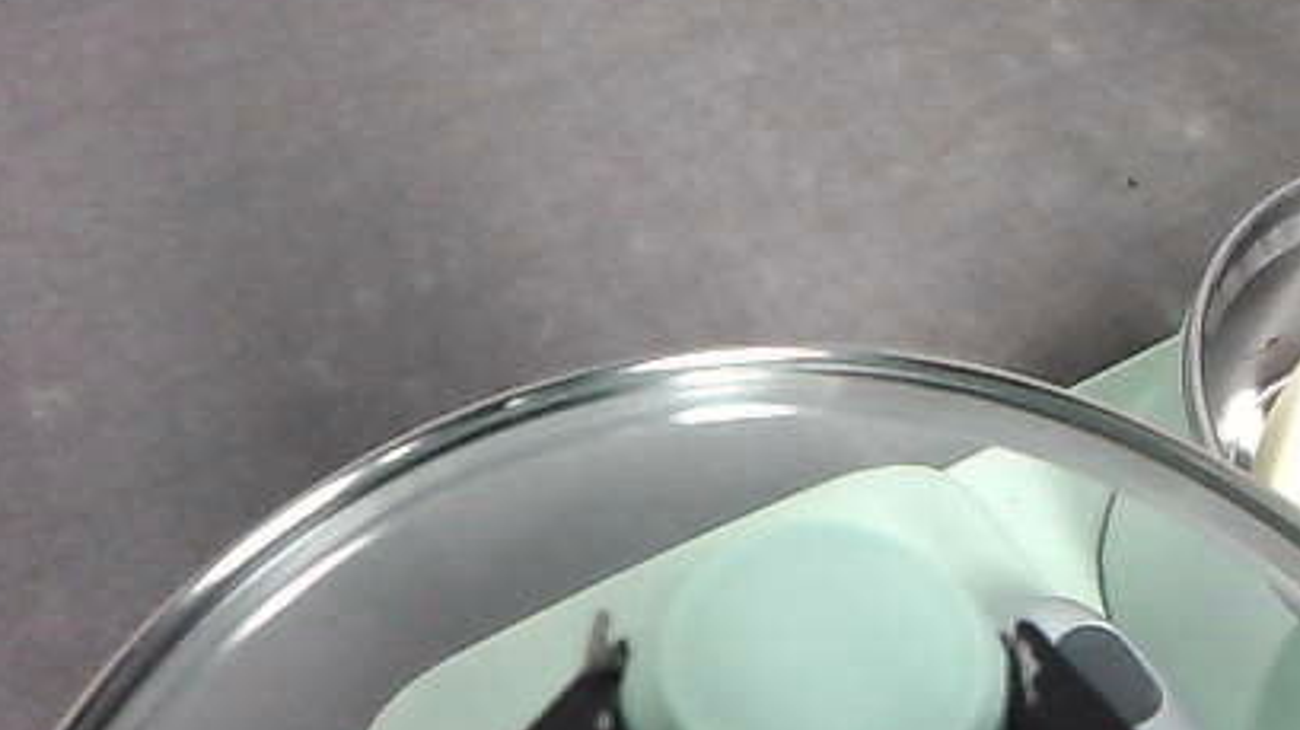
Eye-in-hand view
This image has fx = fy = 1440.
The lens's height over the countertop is 39.7 cm.
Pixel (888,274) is 0.0 cm above the countertop.
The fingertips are 27.2 cm off the countertop.
